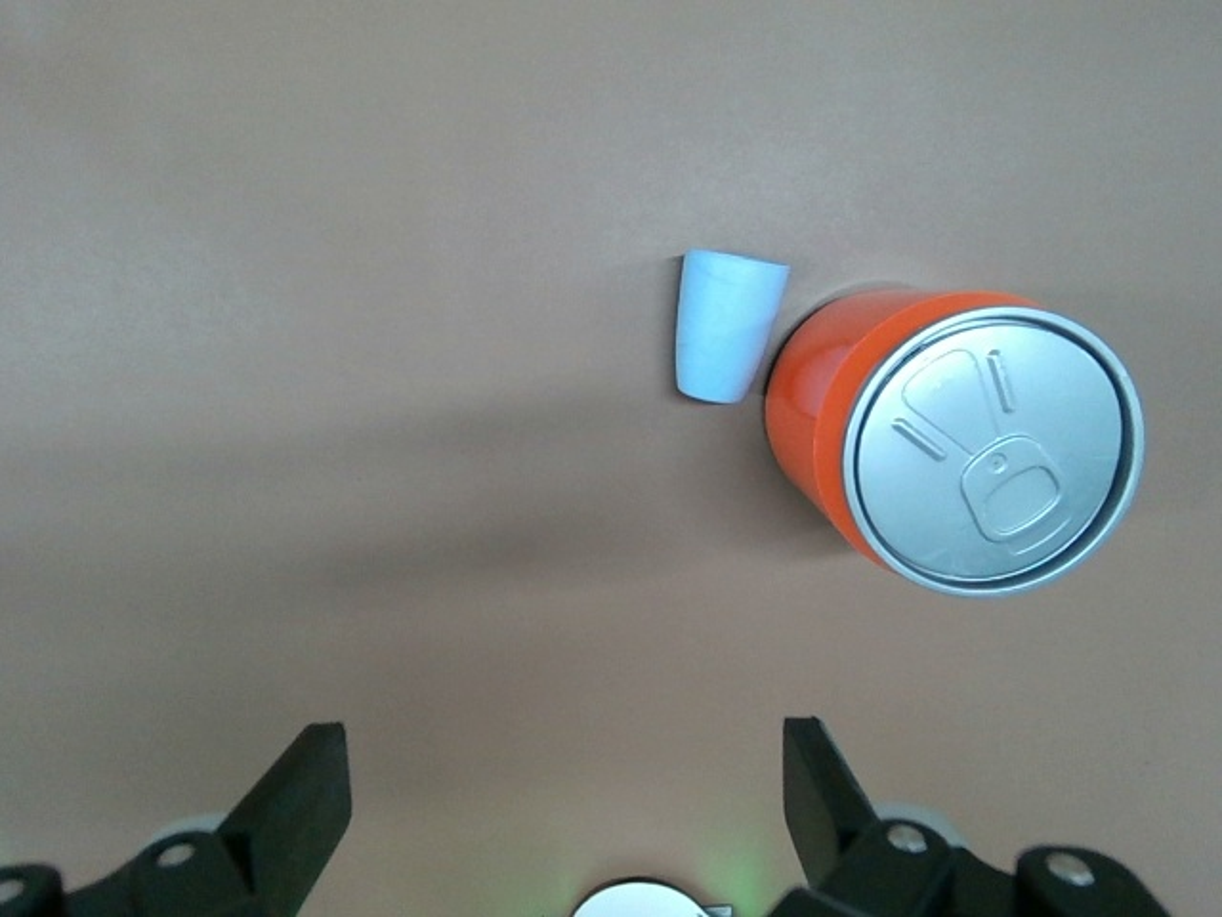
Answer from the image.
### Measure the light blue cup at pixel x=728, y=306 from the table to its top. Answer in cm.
6.0 centimetres

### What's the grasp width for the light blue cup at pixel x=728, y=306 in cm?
6.8 centimetres

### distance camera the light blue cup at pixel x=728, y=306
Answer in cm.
53.1 centimetres

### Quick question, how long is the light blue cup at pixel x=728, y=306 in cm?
10.8 centimetres

